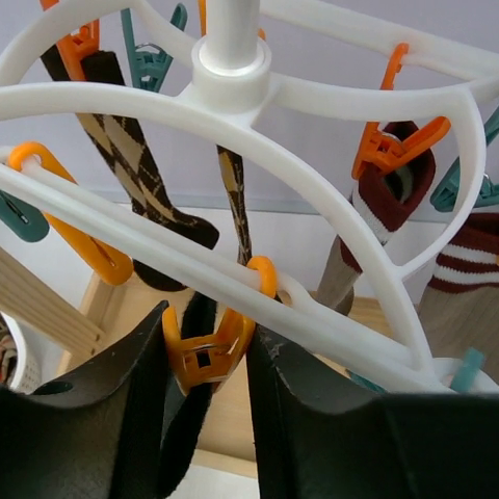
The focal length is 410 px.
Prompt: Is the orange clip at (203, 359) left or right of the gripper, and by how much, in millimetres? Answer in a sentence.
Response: For the fingers to line up with the orange clip at (203, 359), the hand should shift 1 millimetre to the left.

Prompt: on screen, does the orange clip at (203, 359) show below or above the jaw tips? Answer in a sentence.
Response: In the 2D image, the orange clip at (203, 359) is below the jaw tips.

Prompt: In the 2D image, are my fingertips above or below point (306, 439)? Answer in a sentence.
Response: In the 2D image, the fingertips are above point (306, 439).

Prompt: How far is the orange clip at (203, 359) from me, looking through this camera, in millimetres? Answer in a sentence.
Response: The distance from the camera to the orange clip at (203, 359) comes out to 122 millimetres.

